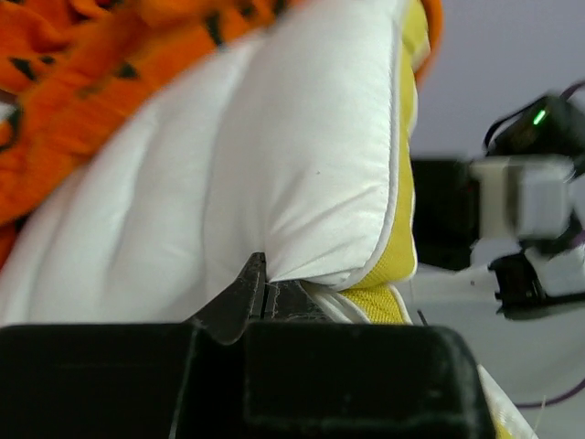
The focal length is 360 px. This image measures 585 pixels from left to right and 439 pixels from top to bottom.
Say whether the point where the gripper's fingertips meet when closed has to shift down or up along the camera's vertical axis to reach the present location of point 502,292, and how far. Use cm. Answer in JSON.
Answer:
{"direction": "down", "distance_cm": 8.9}

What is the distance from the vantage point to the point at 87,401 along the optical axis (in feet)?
0.101

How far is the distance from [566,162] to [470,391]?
307 mm

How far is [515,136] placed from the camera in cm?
27.9

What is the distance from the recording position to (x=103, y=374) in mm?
32

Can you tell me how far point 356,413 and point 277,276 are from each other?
8.5cm

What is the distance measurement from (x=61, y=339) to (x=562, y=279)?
1.954 ft

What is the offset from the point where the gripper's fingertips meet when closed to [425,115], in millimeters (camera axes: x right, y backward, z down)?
(283, -558, -229)

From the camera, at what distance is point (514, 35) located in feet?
1.960

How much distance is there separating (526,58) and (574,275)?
37.6 cm

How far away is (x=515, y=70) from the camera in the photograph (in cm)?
61.8

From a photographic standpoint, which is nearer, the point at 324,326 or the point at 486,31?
the point at 324,326

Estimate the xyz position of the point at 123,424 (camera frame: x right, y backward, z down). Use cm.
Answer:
(-1.3, -3.0, 1.7)

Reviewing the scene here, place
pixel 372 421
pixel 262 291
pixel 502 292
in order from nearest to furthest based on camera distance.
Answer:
pixel 372 421 → pixel 262 291 → pixel 502 292

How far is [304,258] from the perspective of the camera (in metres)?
0.115

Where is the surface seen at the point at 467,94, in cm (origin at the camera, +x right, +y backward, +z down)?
(34.1, -66.6, -24.0)

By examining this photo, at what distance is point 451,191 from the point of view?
24.6 cm

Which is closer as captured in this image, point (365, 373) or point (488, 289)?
point (365, 373)

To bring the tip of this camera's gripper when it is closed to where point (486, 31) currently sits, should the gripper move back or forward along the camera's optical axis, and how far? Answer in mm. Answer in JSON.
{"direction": "forward", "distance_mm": 459}

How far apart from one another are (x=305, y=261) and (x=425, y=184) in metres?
0.173

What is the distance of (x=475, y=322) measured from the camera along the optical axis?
842 mm

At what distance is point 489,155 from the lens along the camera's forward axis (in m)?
0.302

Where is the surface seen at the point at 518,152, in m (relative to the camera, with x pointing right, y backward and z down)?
(0.182, -0.277, -0.055)

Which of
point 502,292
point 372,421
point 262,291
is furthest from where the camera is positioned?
point 502,292

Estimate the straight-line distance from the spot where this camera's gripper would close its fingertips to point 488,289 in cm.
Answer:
52.9

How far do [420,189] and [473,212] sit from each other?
3.8cm

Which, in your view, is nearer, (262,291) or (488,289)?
(262,291)
